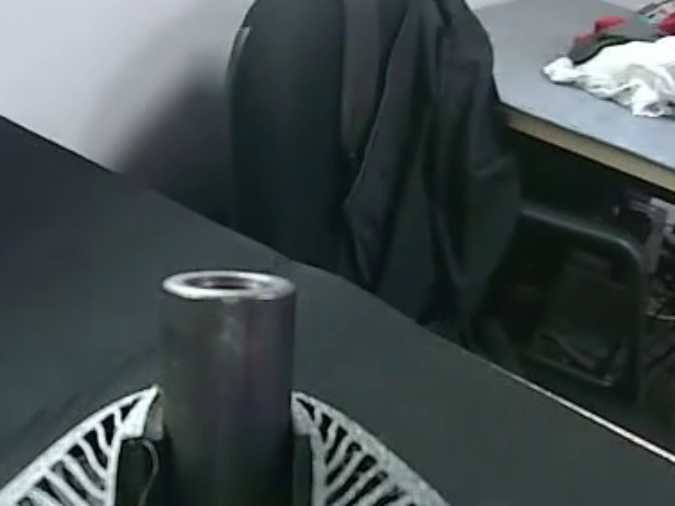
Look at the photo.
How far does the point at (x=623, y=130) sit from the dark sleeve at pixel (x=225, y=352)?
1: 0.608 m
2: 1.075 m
2
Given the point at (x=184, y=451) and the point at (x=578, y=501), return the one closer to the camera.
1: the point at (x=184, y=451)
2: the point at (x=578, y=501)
1
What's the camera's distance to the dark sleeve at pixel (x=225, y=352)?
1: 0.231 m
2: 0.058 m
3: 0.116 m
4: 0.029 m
3
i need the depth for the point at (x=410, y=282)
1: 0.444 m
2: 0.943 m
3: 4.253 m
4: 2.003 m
2
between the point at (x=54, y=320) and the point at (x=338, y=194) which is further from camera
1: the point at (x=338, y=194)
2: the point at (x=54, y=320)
1
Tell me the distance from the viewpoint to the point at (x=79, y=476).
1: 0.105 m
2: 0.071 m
1
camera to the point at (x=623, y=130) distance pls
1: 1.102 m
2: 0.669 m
1
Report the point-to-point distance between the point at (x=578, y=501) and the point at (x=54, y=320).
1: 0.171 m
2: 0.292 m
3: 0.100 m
2
